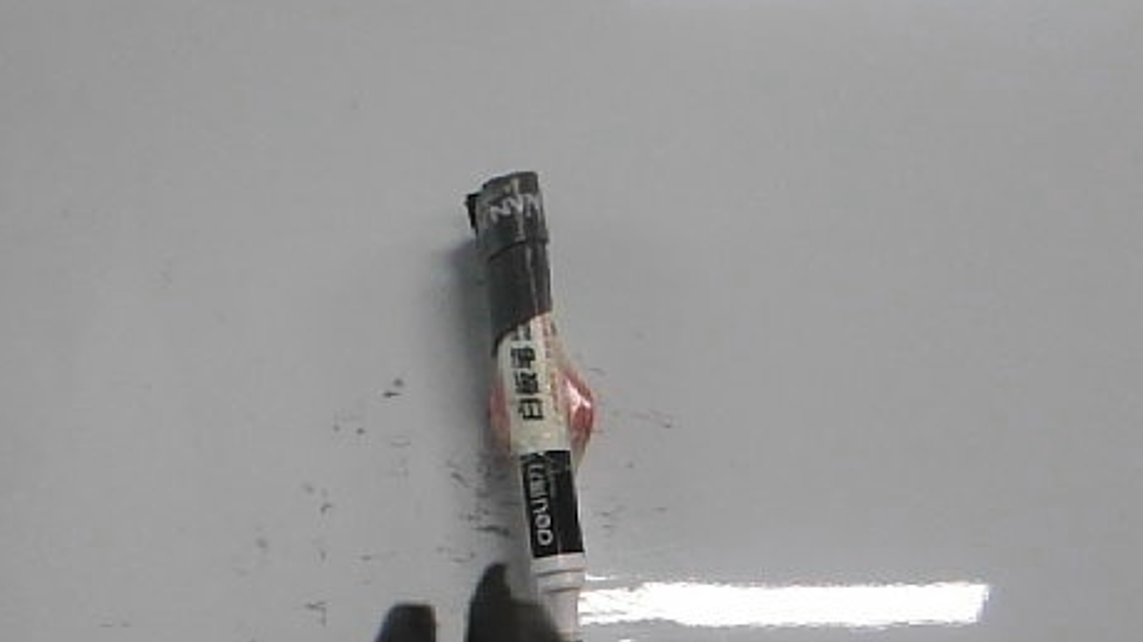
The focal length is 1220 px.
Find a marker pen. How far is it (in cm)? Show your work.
Location: (539, 394)
Edge pixels: (493, 413), (592, 401)
Size in pixels = sqrt((592 - 493)**2 + (413 - 401)**2) = 100 px
Physical size ~ 2.9 cm
Distance from the camera = focal length * physical size / size in pixels = 1220 * 2.9 / 100 = 35.4 cm
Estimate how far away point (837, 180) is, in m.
0.365
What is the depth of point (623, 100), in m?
0.371
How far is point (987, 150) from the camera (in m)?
0.367
